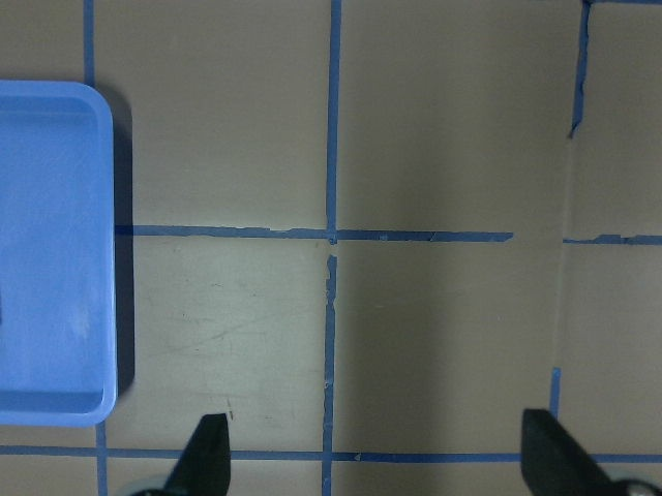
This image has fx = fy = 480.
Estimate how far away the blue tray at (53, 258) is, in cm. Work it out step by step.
Physical size ≈ 33.5 cm
Edges: (58, 82), (58, 425)
Size in the image = 425 − 82 = 343 px
Distance = focal length × physical size / size in the image = 480 × 33.5 / 343 = 46.9 cm
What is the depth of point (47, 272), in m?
0.48
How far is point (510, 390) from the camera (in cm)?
50.5
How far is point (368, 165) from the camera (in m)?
0.48
